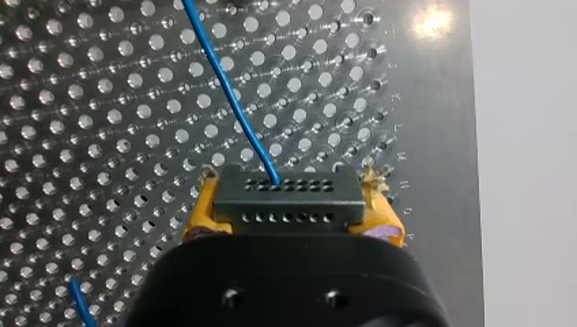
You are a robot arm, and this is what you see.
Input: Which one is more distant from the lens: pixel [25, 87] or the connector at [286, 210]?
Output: pixel [25, 87]
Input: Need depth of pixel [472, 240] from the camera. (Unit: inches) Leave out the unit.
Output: 11.9
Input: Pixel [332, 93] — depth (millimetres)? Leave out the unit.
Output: 269
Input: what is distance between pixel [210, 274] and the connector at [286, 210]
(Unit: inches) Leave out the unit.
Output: 1.6
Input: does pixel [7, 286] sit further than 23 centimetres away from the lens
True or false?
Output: true
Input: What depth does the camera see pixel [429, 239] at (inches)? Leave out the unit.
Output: 11.8
